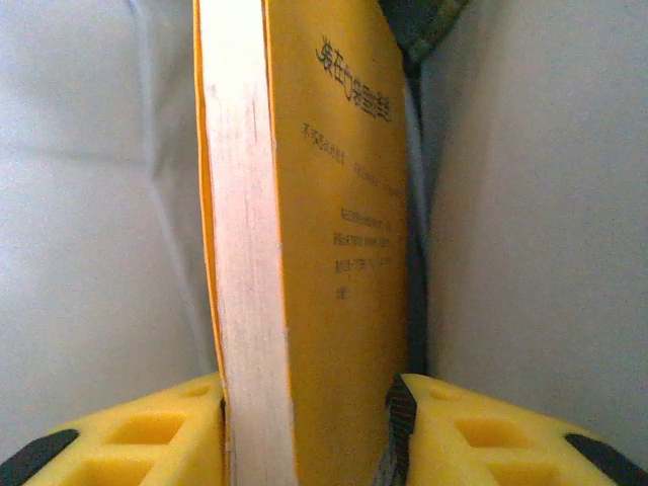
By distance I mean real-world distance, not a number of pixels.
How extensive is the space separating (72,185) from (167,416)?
8.6 centimetres

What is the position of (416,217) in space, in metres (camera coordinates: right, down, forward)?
(0.044, -0.013, 0.177)

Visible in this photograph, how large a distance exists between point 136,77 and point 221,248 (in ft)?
0.354

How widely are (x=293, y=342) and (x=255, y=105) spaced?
1.58 inches

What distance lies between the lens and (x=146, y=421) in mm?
71

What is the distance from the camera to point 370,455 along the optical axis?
109 millimetres

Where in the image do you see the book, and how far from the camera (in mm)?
[334,201], 91 mm

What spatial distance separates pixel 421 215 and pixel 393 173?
0.032m

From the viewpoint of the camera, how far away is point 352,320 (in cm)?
10.1

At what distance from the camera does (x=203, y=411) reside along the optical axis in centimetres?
7.0

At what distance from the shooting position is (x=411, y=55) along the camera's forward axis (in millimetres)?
166

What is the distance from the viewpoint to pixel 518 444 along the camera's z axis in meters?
0.065

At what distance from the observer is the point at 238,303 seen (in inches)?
2.68

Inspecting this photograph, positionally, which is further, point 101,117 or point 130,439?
point 101,117

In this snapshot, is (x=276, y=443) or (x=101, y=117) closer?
(x=276, y=443)

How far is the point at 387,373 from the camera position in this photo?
0.134 meters

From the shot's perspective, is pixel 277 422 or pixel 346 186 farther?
pixel 346 186

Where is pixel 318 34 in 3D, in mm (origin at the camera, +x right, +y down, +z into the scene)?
(0, -44, 83)
